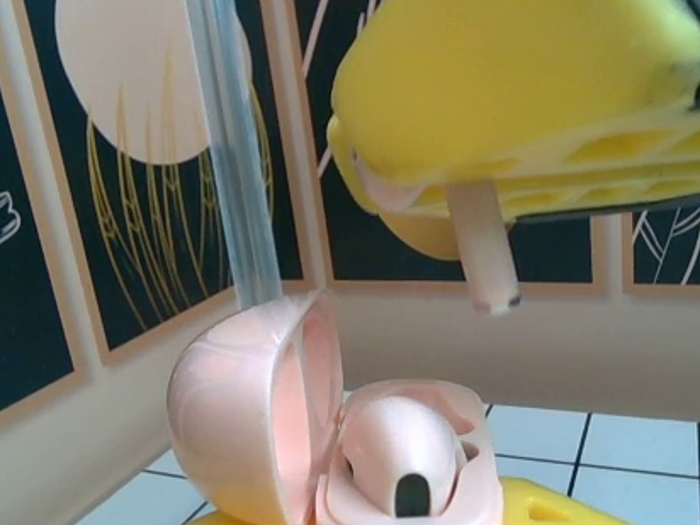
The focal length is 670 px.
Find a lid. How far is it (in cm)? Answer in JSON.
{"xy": [255, 395], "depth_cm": 6.6}
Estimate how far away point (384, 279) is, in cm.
80.1
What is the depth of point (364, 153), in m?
0.079
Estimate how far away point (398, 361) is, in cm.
82.0
